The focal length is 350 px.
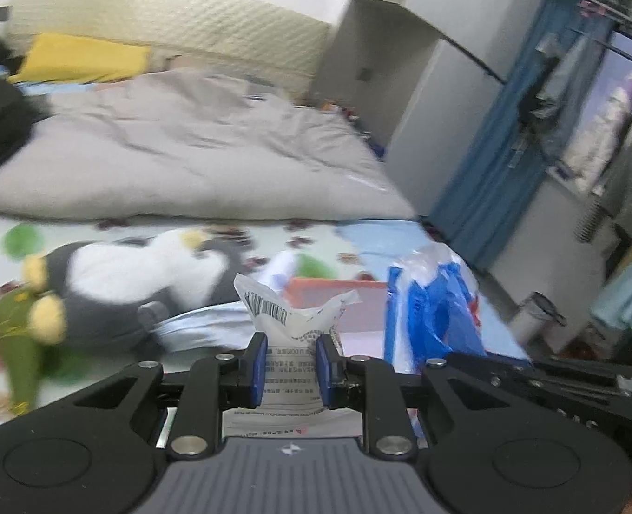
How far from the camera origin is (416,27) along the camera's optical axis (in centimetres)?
170.7

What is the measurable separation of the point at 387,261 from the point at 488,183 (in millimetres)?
1811

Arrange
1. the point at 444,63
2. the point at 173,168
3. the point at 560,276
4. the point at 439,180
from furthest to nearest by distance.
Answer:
the point at 439,180 > the point at 560,276 > the point at 444,63 > the point at 173,168

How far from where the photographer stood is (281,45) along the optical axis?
1.699 m

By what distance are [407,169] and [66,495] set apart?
2.339m

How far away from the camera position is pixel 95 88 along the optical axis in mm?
1010

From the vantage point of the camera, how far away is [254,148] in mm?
878

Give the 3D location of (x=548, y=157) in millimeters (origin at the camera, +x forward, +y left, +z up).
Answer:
(1226, -1015, 431)

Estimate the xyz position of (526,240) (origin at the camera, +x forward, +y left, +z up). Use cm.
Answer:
(215.8, -150.0, 12.3)

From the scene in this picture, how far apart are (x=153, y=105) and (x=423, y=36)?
161.9 centimetres

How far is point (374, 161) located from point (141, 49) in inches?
50.03

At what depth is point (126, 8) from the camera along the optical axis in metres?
1.211

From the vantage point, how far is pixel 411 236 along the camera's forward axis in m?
1.037

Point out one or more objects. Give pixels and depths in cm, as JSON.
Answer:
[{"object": "green plush toy", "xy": [22, 355], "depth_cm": 28.5}, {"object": "white printed packet", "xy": [289, 323], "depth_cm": 16.2}, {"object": "grey-and-white plush penguin", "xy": [131, 290], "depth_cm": 37.1}]

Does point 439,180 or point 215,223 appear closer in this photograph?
point 215,223

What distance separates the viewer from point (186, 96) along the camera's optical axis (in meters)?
0.982

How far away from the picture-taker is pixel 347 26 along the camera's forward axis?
1.789 meters

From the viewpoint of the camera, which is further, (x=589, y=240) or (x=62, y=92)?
(x=589, y=240)
